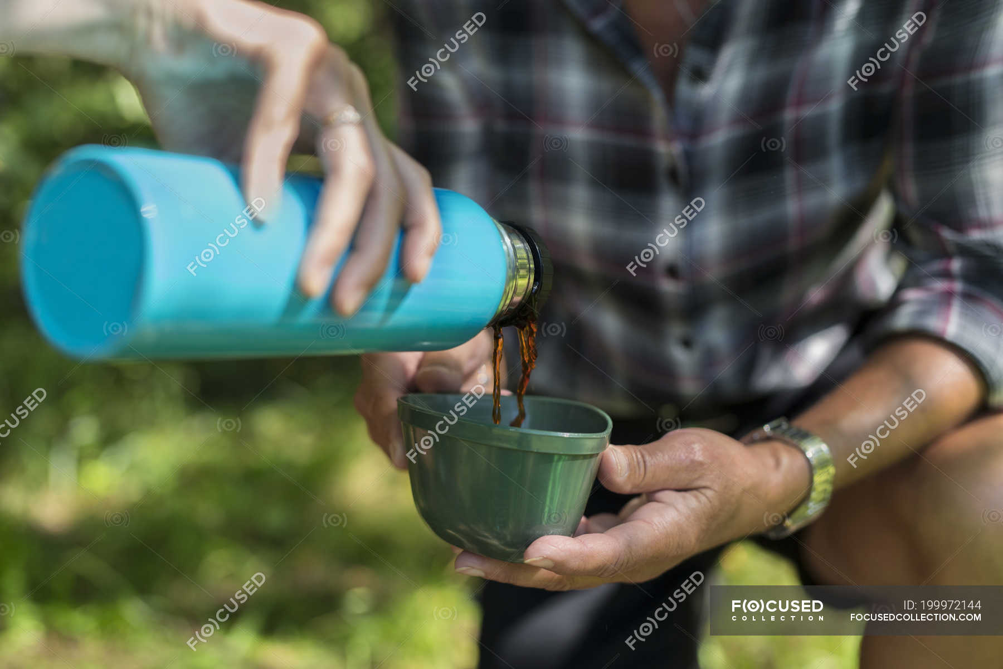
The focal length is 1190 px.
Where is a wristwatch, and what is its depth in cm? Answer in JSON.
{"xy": [816, 465], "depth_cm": 63.2}
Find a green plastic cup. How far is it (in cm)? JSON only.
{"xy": [500, 469], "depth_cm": 51.2}
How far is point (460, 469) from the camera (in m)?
0.525
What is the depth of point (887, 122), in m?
0.710
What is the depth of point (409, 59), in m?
0.756
